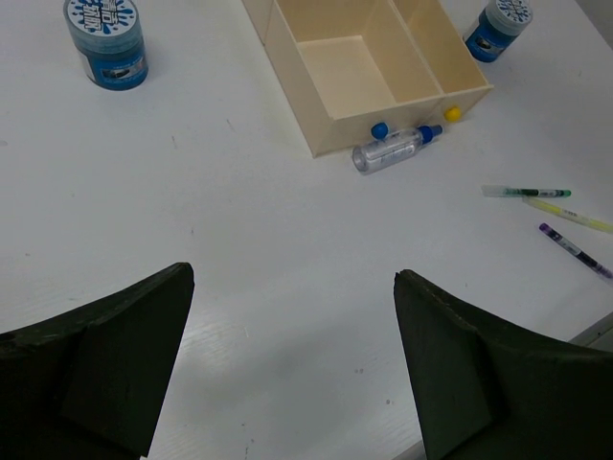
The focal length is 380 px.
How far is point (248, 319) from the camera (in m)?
0.355
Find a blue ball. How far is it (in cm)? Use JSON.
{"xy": [379, 131], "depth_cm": 42.2}
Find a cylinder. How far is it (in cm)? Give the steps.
Pixel: (105, 29)
Endpoints: (76, 48), (142, 36)
Size in pixels = sqrt((142 - 76)^2 + (48 - 36)^2) = 67 px
Real size: about 6.1 cm
Depth = focal length * real size / size in pixels = 380 * 6.1 / 67 = 34.6 cm
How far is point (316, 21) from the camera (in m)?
0.464
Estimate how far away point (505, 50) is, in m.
0.564
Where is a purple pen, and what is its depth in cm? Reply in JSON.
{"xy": [546, 229], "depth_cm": 48.4}
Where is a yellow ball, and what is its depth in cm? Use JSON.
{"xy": [454, 114], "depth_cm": 46.2}
